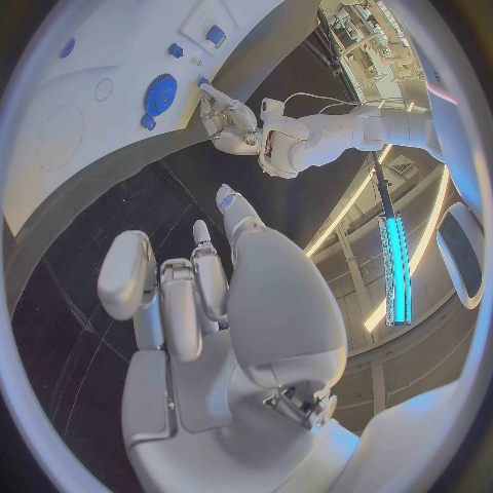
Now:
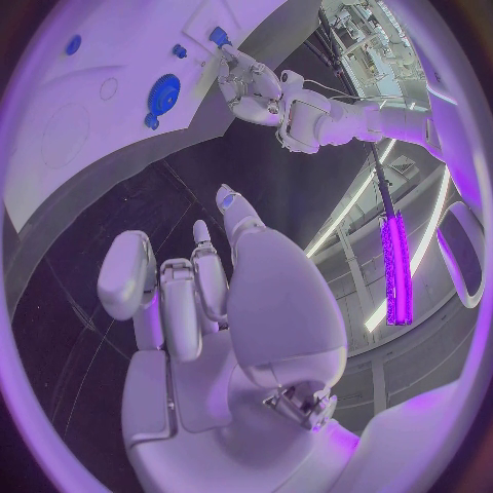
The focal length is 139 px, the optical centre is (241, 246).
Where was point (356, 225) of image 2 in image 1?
[355, 225]
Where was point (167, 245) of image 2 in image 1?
[167, 246]
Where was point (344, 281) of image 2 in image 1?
[343, 281]
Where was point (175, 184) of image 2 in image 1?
[173, 184]
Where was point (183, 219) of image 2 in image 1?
[182, 219]
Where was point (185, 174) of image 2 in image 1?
[183, 174]
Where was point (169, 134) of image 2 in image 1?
[167, 134]
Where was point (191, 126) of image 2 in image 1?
[189, 126]
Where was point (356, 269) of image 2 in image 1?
[355, 269]
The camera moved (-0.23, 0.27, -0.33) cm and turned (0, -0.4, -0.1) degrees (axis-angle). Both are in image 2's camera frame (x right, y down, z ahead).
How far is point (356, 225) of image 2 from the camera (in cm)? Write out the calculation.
Match in image 1: (355, 225)
Lens distortion: too large to triangulate
Depth ≈ 240.4 cm
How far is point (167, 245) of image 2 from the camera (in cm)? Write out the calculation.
Match in image 1: (167, 246)
Lens distortion: too large to triangulate
Depth ≈ 72.1 cm
